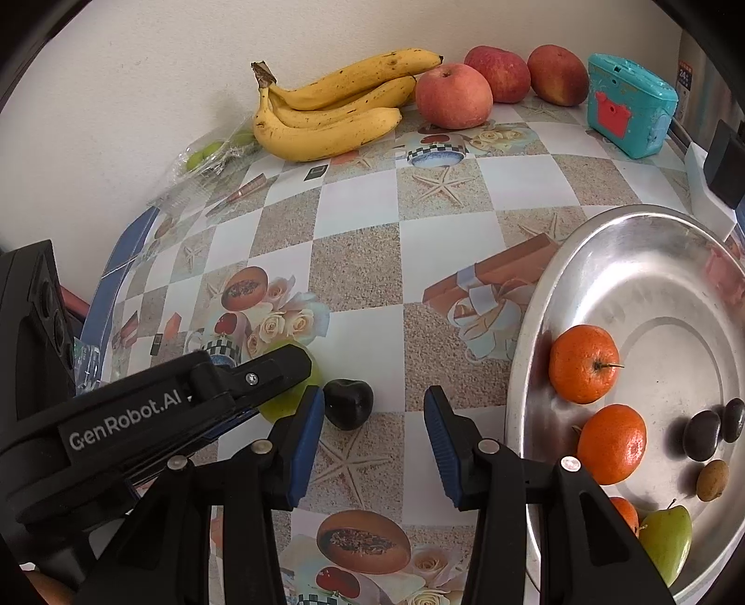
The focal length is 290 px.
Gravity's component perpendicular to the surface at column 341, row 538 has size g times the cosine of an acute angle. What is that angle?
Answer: 2 deg
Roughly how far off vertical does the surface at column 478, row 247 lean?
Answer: 90 deg
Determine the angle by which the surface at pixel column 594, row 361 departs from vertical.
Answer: 82 deg
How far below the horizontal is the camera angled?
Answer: 58 deg
